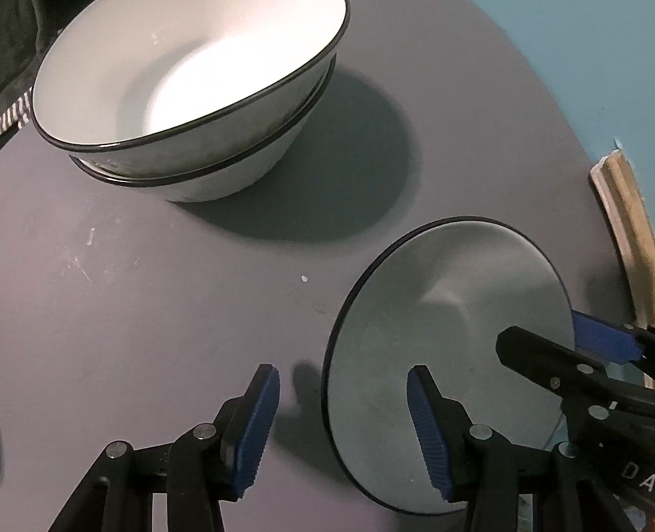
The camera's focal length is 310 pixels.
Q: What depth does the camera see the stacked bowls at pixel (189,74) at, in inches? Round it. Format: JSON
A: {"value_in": 5}
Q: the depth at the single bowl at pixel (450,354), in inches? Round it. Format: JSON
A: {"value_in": 5}
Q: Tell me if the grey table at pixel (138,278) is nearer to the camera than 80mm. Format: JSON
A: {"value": false}
